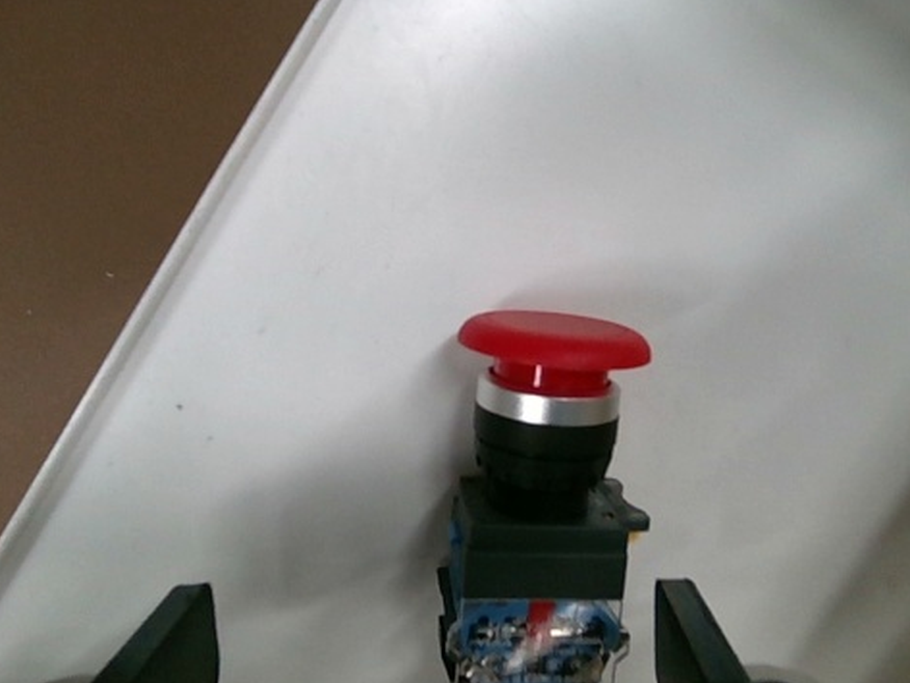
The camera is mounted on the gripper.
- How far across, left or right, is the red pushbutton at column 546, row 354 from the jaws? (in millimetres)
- Measured left/right from the fingertips, the red pushbutton at column 546, row 354 sits 23 millimetres to the right.
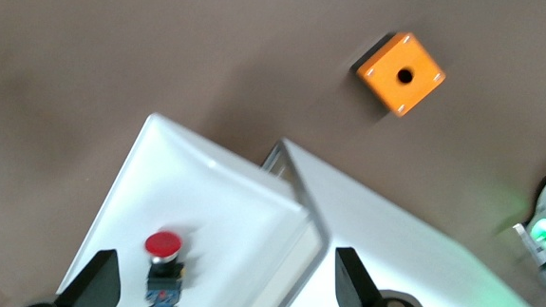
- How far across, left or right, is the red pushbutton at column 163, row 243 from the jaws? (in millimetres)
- Measured left/right from the fingertips, the red pushbutton at column 163, row 243 sits 79 millimetres to the left.
